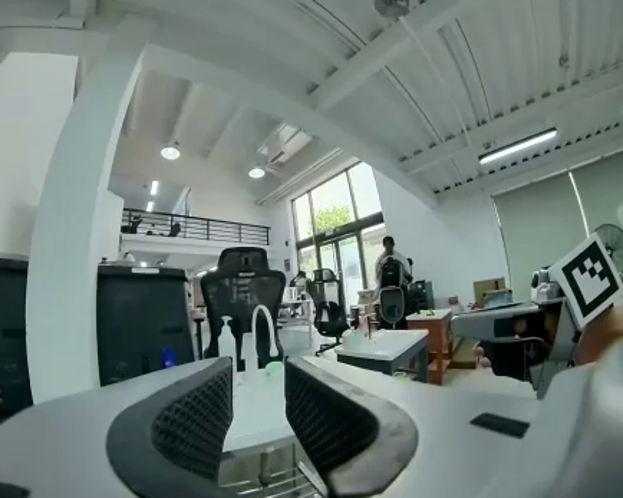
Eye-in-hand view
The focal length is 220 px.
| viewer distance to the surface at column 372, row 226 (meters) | 5.68 |
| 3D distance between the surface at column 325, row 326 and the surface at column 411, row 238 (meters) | 3.35 |
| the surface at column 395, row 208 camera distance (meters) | 5.28 |
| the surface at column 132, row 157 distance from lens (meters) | 4.53 |
